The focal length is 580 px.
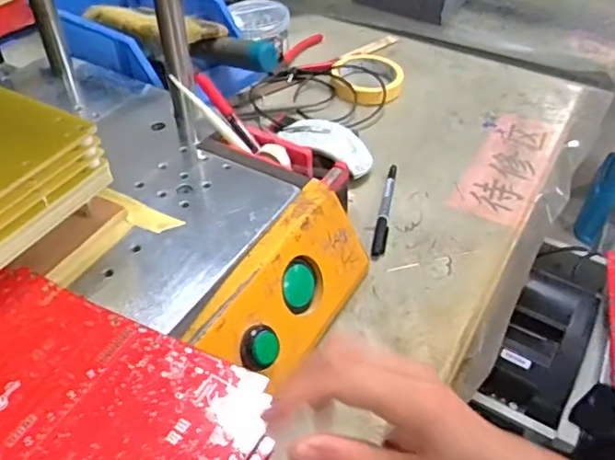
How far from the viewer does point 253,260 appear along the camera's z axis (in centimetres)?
44.0

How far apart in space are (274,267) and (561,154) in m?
0.394

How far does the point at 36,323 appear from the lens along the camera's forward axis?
0.374m

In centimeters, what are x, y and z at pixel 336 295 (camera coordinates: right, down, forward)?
(2.5, 5.7, 49.9)

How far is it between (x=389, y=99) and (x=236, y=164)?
30.2 cm

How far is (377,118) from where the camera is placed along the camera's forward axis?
2.386 ft

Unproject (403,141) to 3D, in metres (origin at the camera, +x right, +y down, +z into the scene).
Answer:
(0.117, -0.108, 0.701)

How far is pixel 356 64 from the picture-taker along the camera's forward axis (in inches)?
31.10

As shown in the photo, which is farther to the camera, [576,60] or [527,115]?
[576,60]

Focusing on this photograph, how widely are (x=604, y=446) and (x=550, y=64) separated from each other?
70.4 cm

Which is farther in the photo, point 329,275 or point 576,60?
point 576,60

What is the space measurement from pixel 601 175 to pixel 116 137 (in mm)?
1589

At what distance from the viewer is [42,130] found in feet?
1.324

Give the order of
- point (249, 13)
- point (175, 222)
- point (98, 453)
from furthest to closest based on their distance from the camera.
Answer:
point (249, 13)
point (175, 222)
point (98, 453)

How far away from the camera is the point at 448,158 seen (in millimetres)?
671

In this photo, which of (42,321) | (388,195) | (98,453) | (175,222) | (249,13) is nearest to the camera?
(98,453)

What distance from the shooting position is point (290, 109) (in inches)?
29.09

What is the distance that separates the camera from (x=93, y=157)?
424 mm

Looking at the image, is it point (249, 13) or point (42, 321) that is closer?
point (42, 321)

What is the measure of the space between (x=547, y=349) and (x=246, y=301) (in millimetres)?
382

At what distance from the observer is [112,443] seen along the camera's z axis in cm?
32.7

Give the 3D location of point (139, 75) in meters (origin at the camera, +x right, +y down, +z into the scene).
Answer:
(-0.190, -0.174, 0.653)

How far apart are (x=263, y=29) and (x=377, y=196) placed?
35.0 centimetres
